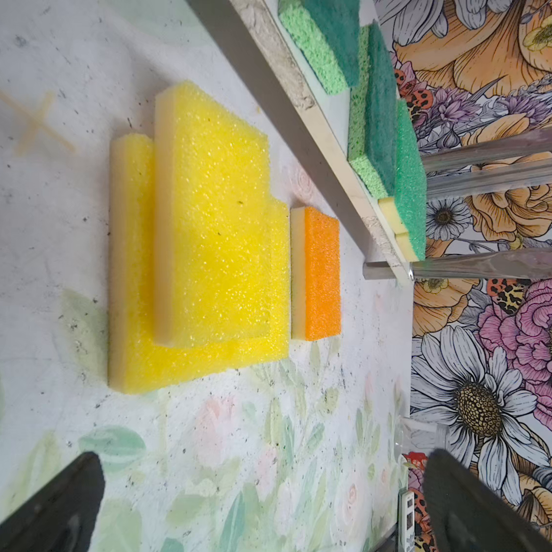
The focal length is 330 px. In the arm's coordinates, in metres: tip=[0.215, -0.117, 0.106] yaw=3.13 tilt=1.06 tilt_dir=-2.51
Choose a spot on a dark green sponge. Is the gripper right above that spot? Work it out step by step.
Dark green sponge: pixel (321, 23)
Going straight down, the gripper lands at: (82, 414)
Offset right in the picture ≈ 0.075 m
Offset up in the picture ≈ 0.190 m
Picture right, in the arm's axes = (cos(yaw), sin(yaw)) = (cos(3.13), sin(3.13)) = (-1.000, 0.012)
Picture up, in the arm's axes = (-sin(yaw), cos(yaw)) = (-0.012, -1.000)
Move = offset right · picture right + offset up · picture up = 0.075 · (-1.000, 0.012) + 0.190 · (-0.012, -1.000) = (-0.077, -0.189) m
New position = tip + move = (0.215, -0.117) + (-0.077, -0.189) = (0.138, -0.306) m
Length of the move = √((-0.077)² + (-0.189)²) = 0.204 m
Lined up (within 0.02 m)? 0.204 ≥ 0.02, so no
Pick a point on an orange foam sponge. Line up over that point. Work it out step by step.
Orange foam sponge: pixel (314, 229)
Going straight down, the gripper lands at: (82, 414)
Offset right in the picture ≈ 0.196 m
Offset up in the picture ≈ 0.115 m
Picture right, in the arm's axes = (cos(yaw), sin(yaw)) = (cos(3.13), sin(3.13)) = (-1.000, 0.012)
Picture up, in the arm's axes = (-sin(yaw), cos(yaw)) = (-0.012, -1.000)
Move = offset right · picture right + offset up · picture up = 0.196 · (-1.000, 0.012) + 0.115 · (-0.012, -1.000) = (-0.197, -0.113) m
New position = tip + move = (0.215, -0.117) + (-0.197, -0.113) = (0.018, -0.230) m
Length of the move = √((-0.197)² + (-0.113)²) = 0.227 m
Lined up before the move (within 0.02 m)? 0.227 ≥ 0.02, so no
